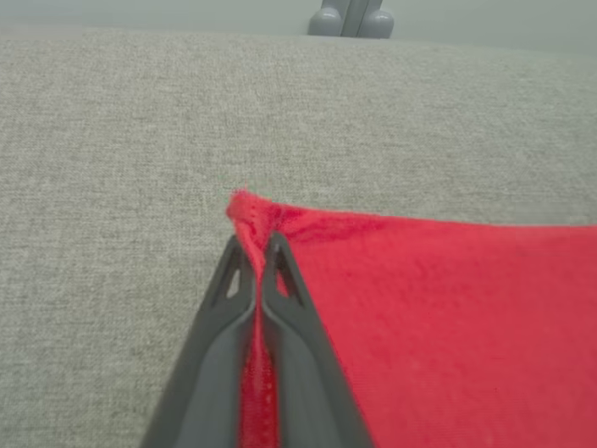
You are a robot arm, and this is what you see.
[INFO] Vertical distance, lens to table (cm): 11.7
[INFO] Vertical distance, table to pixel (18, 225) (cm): 0.0
